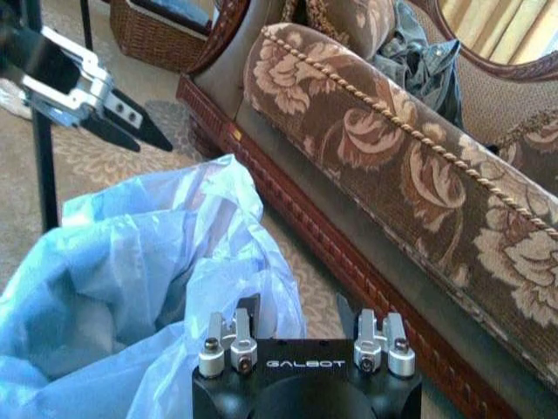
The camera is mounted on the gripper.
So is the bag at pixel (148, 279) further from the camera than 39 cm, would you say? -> No
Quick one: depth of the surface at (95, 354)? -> 23.9 cm
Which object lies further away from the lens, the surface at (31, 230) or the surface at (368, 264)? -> The surface at (368, 264)
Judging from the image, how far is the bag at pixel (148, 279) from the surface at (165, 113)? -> 98.0 cm
